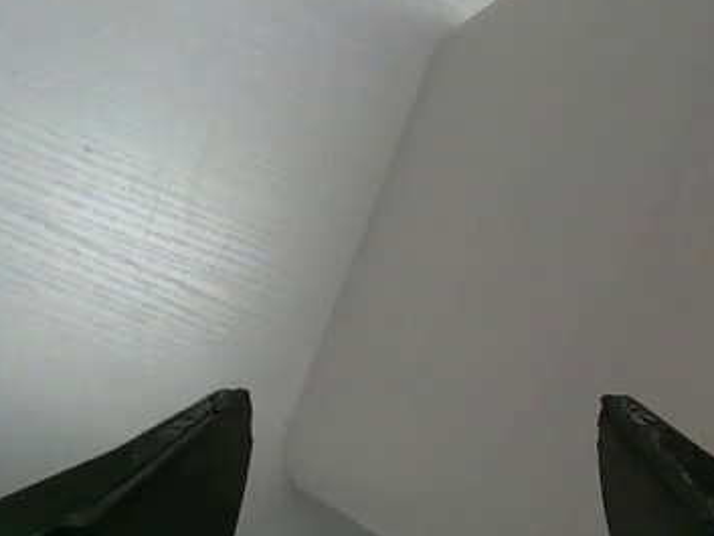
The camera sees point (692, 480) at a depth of 9cm.
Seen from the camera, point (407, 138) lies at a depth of 42cm.
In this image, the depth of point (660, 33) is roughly 24cm.
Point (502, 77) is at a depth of 33cm.
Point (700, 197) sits 19cm from the camera.
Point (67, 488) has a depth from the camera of 10cm.
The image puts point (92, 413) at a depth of 37cm.
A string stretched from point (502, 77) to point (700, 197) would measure 15cm.
